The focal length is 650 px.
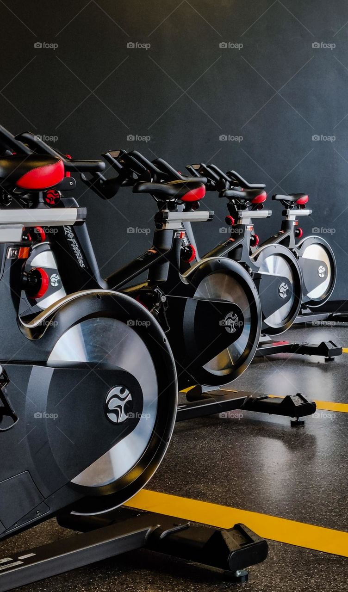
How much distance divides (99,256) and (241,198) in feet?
5.76

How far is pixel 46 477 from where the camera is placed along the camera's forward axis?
67.8 inches

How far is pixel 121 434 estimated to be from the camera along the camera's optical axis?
6.43ft

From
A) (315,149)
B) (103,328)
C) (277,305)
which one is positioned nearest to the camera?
(103,328)

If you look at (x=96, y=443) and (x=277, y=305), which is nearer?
(x=96, y=443)

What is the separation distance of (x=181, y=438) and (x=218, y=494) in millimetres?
738

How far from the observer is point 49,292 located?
14.7 ft

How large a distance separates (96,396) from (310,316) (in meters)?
4.42

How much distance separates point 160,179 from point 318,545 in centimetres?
201

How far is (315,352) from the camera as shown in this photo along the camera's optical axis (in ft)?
15.4

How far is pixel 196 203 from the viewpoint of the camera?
3.29 m

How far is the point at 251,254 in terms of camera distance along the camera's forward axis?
4738 millimetres

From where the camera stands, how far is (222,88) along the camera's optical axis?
6242 millimetres

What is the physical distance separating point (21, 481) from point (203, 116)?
503 cm

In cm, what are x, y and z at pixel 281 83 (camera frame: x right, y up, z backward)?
(109, 215, -657)

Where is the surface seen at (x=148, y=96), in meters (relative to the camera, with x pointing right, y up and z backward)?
(-0.23, 1.79, -5.86)

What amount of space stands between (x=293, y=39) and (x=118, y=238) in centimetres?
283

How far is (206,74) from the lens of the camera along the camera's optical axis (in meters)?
6.16

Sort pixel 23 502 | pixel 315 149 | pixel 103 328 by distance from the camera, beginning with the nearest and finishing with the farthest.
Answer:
pixel 23 502 < pixel 103 328 < pixel 315 149

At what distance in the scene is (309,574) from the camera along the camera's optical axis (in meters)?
1.81

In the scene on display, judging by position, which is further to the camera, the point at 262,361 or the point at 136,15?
the point at 136,15

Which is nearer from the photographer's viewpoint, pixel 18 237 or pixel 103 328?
pixel 18 237

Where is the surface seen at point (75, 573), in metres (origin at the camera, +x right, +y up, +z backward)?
(-0.28, -0.79, -1.85)
